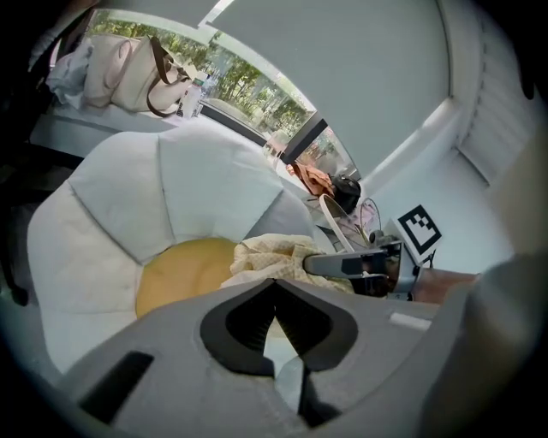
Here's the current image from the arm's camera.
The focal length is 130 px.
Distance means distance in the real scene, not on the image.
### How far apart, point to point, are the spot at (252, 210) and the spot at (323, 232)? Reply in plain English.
Measured in 3D, the distance from the spot at (252, 210) to the spot at (323, 232) is 89.8 cm.

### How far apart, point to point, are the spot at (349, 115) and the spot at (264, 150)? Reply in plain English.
Measured in 3D, the distance from the spot at (349, 115) to the spot at (264, 150) is 65.5 cm.

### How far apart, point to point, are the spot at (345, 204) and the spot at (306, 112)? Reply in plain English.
Measured in 3D, the distance from the spot at (345, 204) to the spot at (306, 112) is 87.0 cm.

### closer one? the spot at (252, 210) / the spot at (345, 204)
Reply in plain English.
Between the spot at (252, 210) and the spot at (345, 204), the one that comes first in depth is the spot at (252, 210).

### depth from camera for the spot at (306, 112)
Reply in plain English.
From the viewpoint of this photo, the spot at (306, 112) is 81.3 cm away.

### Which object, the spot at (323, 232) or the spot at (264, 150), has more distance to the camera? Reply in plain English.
Seen from the camera, of the spot at (323, 232) and the spot at (264, 150) the further one is the spot at (323, 232).

